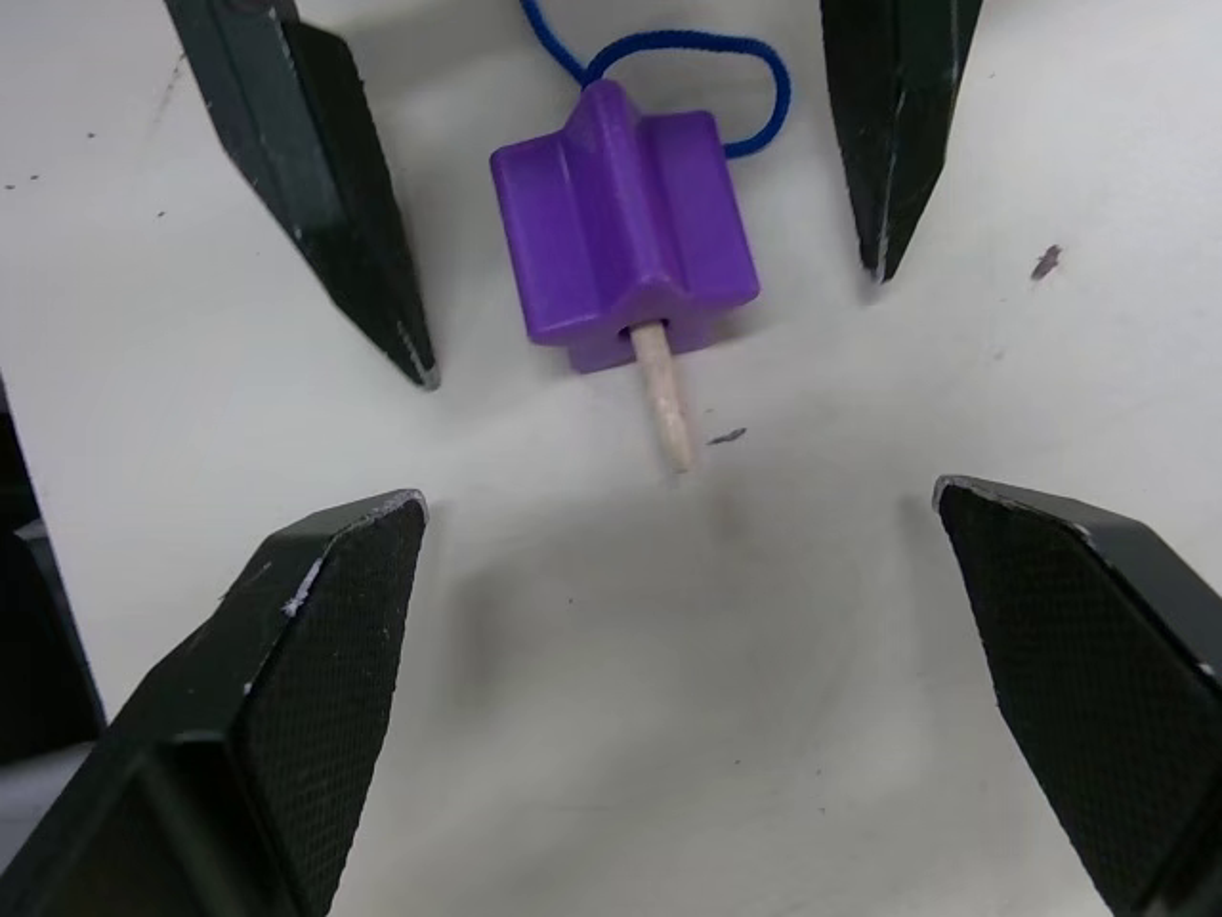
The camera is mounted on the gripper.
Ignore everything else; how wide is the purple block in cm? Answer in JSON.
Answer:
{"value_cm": 3.2}
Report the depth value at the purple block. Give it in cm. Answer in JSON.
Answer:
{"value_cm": 9.6}
